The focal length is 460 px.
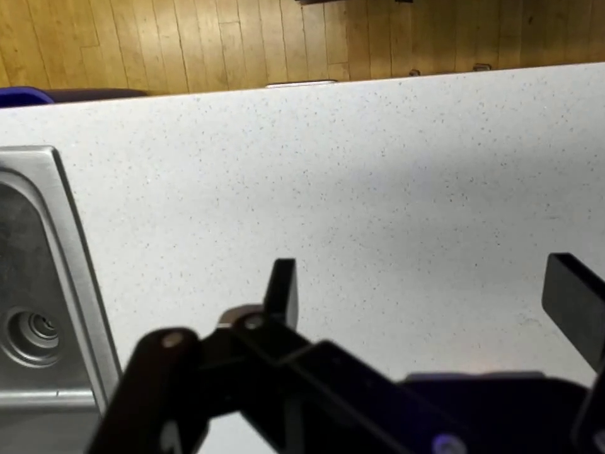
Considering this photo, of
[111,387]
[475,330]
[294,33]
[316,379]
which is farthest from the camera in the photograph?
[294,33]

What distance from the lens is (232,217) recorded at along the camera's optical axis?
531mm

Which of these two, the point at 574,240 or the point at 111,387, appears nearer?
the point at 574,240

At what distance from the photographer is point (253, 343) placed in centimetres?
10.7

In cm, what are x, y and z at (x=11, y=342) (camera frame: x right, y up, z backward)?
(-47.7, -19.1, -79.6)

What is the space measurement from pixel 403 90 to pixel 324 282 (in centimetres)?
23.4

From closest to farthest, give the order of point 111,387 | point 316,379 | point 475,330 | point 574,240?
point 316,379, point 574,240, point 475,330, point 111,387

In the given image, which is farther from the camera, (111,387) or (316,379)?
(111,387)

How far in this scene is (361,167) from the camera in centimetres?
49.4

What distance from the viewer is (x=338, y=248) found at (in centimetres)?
53.0

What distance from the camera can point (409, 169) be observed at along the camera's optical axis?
0.488 metres

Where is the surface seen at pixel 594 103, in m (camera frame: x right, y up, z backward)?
(0.294, 0.125, -0.443)

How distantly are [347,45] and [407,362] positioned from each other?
1.017 meters

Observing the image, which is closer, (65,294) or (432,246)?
(432,246)

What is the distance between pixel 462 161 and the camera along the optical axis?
0.479m

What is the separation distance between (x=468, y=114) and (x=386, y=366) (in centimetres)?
32.0

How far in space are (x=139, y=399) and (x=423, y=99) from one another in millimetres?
436

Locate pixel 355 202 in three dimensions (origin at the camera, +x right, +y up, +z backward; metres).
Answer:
(0.060, 0.028, -0.508)

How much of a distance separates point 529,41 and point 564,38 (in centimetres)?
9.2

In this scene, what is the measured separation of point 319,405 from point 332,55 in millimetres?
1358

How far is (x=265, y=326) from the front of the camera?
0.374ft

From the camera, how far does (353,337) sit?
0.568m

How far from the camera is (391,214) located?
508mm
